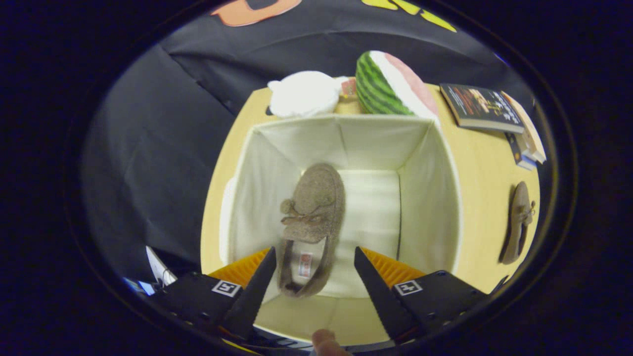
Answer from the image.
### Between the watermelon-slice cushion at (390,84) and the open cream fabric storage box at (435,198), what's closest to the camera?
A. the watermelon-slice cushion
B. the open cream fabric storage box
B

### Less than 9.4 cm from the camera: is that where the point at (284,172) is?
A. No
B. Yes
A

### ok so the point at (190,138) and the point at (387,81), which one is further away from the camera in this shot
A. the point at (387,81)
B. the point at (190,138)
B

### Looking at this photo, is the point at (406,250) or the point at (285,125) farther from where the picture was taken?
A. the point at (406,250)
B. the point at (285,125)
A

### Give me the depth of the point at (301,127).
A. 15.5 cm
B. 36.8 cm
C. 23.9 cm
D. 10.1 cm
A

